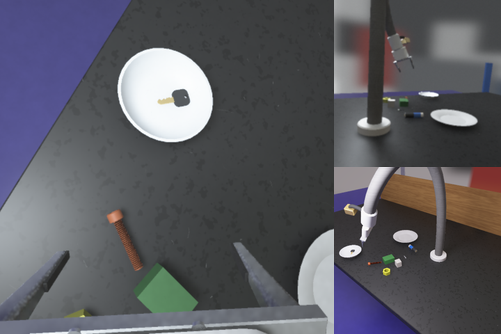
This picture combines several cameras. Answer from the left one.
What's the depth of the bowl at (160, 83) in this frame? [mm]
=> 314 mm
Please tell me whether the key at (177, 98) or the bolt at (125, 238) is farther from the camera.
=> the key
From where this photo was taken, how far away is point (195, 151)? [mm]
=> 318 mm
What depth would a depth sensor at the camera report for point (331, 157)? [mm]
=> 380 mm
In this picture, how far from the camera is the block at (164, 292)? [mm]
=> 256 mm
The bowl at (160, 83) is how far from the bolt at (125, 238)? [mm]
=> 186 mm
Depth to point (249, 297), please. [mm]
=> 308 mm
How far does point (124, 62) lie from the point of view of this shot? [mm]
=> 310 mm
